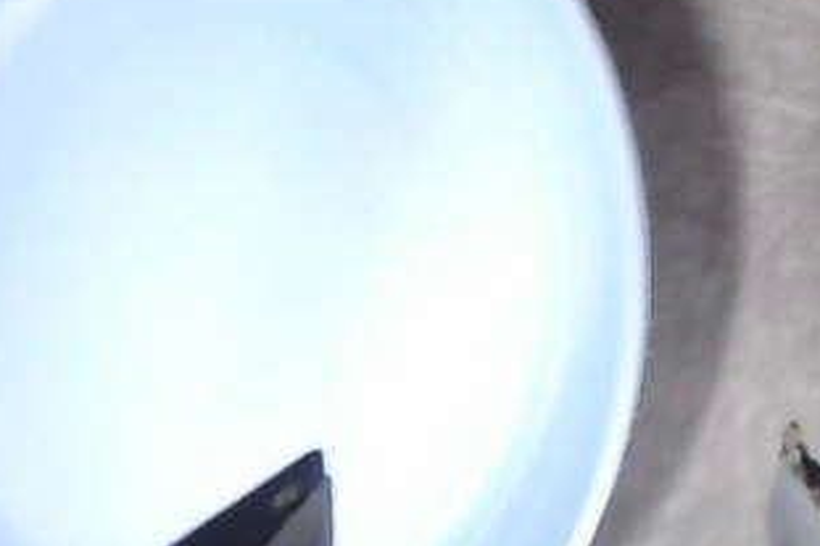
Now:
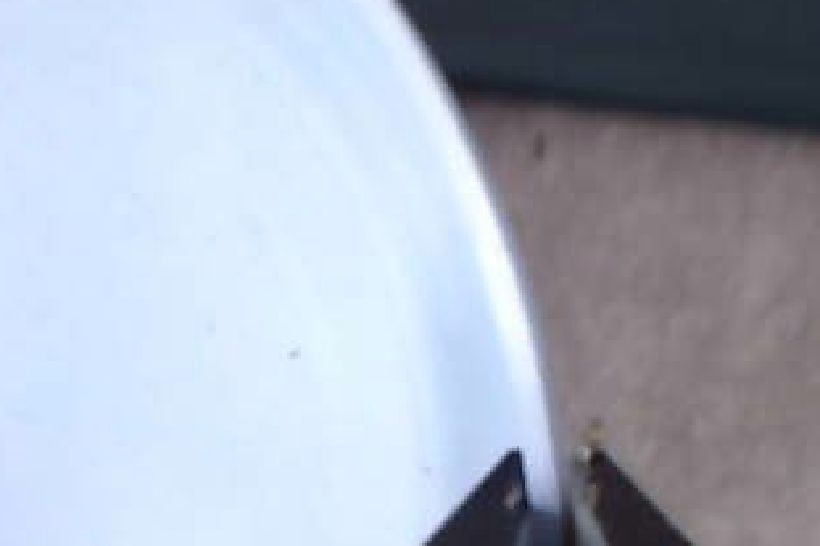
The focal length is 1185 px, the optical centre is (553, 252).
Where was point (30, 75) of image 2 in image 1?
out of view
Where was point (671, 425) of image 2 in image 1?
[755, 250]
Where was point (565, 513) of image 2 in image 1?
on the gripper
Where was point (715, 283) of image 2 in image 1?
out of view
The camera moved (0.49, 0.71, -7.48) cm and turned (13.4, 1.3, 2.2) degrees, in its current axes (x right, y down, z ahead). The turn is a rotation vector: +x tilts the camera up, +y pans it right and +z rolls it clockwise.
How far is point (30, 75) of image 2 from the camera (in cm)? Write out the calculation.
Match in image 1: out of view, so can't triangulate
Depth by eye ≈ 16.6 cm
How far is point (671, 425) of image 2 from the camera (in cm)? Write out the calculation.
Match in image 1: (755, 250)
Lens distortion: small
With the camera's turn undone = (755, 250) rotated by (-13.4, -1.3, -2.2) degrees = (738, 524)
Disparity in y = 524 - 425 = 99 px
Pixels from centre = 524 - 252 = 272 px
Depth = (focal length × move down - pixels from centre × move ahead) / disparity = (1185 × 0.71 - 272 × (-7.48)) / 99 = (841.35 - (-2034.56)) / 99 = 2875.91 / 99 = 29.0 cm
